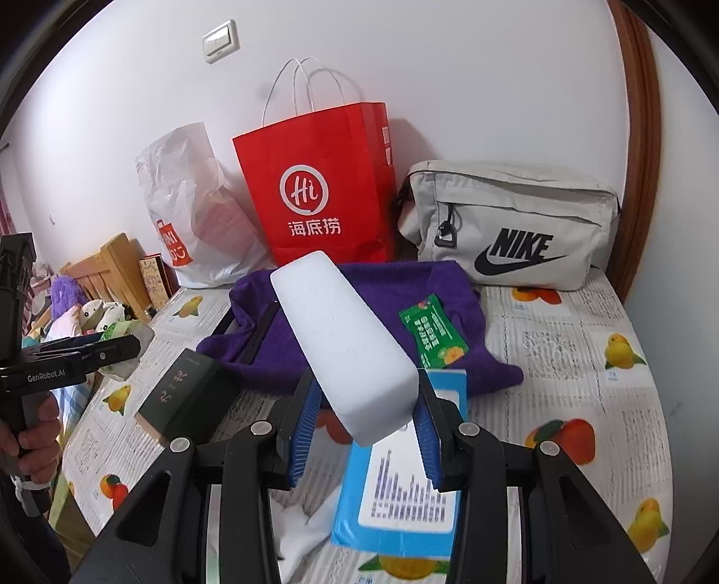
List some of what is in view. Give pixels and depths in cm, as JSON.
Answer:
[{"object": "dark box", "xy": [184, 395], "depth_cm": 24.2}, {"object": "white foam block", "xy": [346, 346], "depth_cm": 10.4}, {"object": "grey pouch", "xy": [512, 225], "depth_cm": 32.9}, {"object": "blue box", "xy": [400, 503], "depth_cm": 15.2}]

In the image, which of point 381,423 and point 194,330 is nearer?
point 381,423

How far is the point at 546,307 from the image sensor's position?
0.344 metres

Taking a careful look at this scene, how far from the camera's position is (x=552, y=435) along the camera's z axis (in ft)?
0.681

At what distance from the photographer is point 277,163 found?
0.375 m

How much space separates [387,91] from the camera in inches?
14.51

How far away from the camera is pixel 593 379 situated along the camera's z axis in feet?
0.779

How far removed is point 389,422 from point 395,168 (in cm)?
46.3

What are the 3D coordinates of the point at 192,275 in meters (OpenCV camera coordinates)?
(-0.348, -0.061, 0.478)

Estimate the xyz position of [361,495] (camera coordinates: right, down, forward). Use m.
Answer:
(-0.003, 0.133, 0.161)

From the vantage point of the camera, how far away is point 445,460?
0.210 ft

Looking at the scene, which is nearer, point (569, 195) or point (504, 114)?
point (569, 195)

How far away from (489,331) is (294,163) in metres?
0.366

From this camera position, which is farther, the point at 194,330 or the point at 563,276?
the point at 194,330

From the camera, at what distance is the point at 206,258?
1.470ft

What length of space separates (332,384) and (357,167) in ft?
1.114

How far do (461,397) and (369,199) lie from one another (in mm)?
296

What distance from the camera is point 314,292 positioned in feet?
0.401
